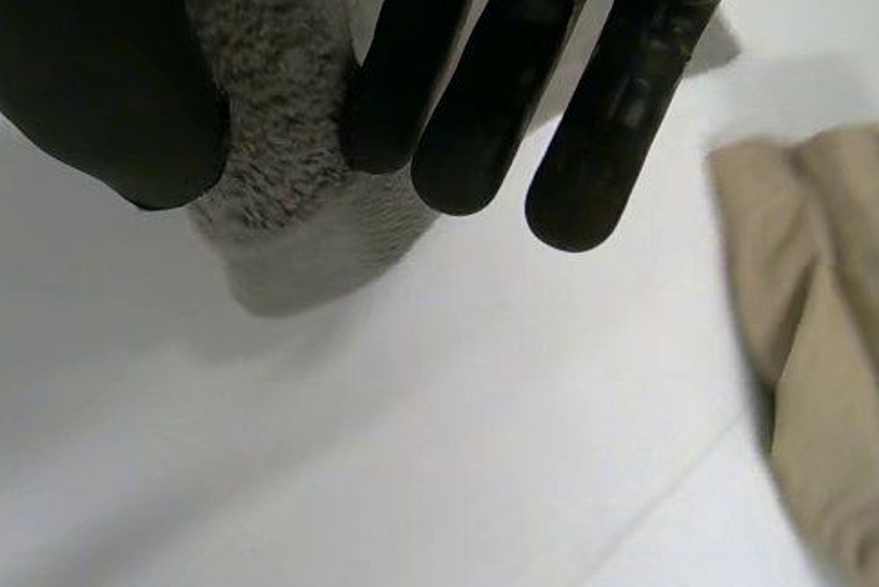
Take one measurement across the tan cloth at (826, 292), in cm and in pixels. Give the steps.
Real size ~ 18.3 cm
Edges: (826, 133), (826, 551)
Size in pixels = 551 - 133 = 418 px
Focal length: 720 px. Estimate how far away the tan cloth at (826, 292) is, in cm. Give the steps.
Depth = focal length * real size / size in pixels = 720 * 18.3 / 418 = 31.5 cm
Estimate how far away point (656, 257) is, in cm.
31.1
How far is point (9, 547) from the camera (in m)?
0.164
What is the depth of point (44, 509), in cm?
16.9
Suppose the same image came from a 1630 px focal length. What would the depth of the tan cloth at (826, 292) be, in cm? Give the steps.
Depth = focal length * real size / size in pixels = 1630 * 18.3 / 418 = 71.4 cm
